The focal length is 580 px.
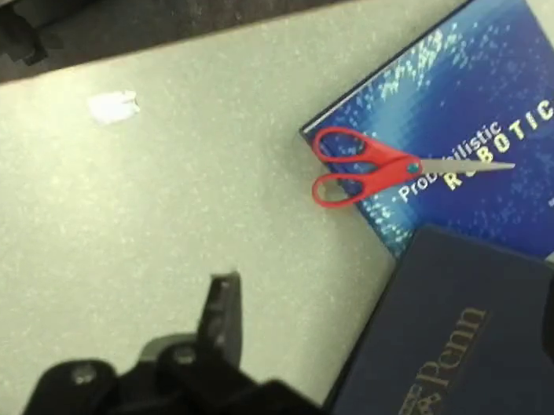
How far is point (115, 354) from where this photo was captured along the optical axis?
0.557 m

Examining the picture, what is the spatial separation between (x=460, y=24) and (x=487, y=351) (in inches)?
11.80

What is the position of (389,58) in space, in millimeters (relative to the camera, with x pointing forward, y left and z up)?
(511, -99, 131)

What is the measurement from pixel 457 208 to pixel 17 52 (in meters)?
0.417

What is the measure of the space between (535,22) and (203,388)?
1.575 ft

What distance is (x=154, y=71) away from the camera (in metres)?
0.495

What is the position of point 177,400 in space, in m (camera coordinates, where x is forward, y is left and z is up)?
(0.109, 0.019, -0.037)

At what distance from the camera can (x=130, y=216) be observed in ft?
1.723

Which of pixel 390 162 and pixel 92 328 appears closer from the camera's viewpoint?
pixel 390 162

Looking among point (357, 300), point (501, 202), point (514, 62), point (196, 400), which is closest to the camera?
point (196, 400)

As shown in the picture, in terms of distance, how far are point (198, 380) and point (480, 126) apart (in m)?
0.449

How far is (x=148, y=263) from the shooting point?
53.8 centimetres

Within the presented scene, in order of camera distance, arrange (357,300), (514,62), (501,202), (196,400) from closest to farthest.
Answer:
1. (196,400)
2. (514,62)
3. (501,202)
4. (357,300)

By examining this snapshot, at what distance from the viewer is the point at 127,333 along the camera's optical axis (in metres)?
0.553

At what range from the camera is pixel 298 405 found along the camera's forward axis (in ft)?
0.303

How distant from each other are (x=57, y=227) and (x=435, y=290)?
34.8cm

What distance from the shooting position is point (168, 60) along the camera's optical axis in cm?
49.4

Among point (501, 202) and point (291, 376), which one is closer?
point (501, 202)

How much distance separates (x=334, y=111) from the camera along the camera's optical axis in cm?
49.0

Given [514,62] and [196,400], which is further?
[514,62]

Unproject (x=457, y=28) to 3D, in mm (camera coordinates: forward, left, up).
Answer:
(479, -149, 147)

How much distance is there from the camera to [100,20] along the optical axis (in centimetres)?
120.7

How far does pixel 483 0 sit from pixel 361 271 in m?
0.262
